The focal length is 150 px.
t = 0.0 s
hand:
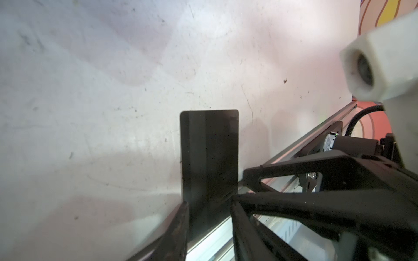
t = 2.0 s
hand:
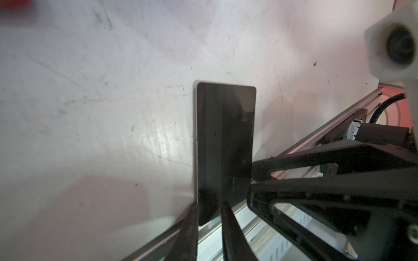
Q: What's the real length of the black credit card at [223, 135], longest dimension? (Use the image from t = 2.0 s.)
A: around 87 millimetres
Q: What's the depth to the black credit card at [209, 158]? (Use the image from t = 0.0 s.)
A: around 107 millimetres
